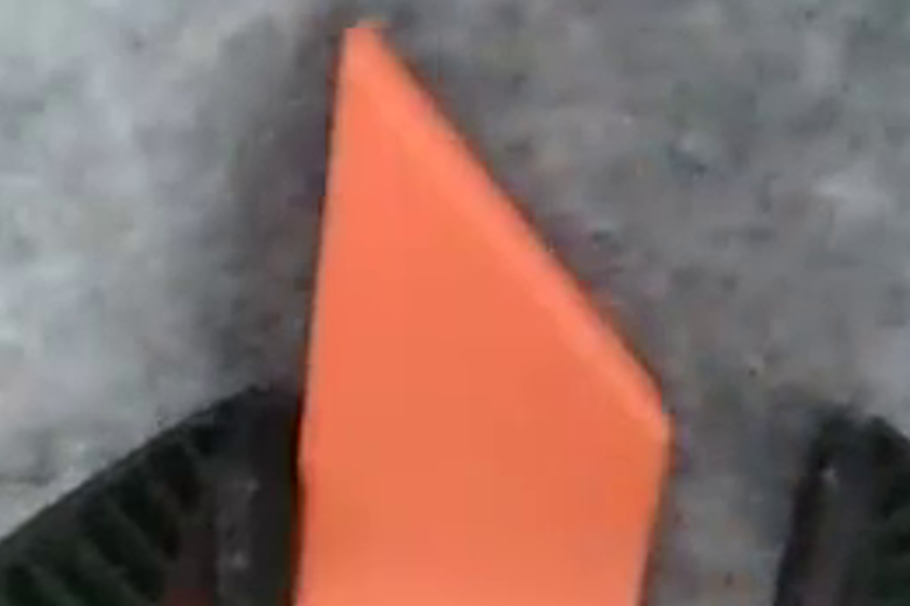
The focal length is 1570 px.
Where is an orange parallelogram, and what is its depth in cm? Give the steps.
Pixel: (488, 432)
Opposite edges: (303, 477), (655, 513)
Span in pixels = √((655 - 303)² + (513 - 477)²) = 354 px
Real span ≈ 2.5 cm
Distance = focal length × real span / span in pixels = 1570 × 2.5 / 354 = 11.1 cm
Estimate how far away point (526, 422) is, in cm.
10.9
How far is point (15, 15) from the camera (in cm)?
10.4
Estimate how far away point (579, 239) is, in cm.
11.0
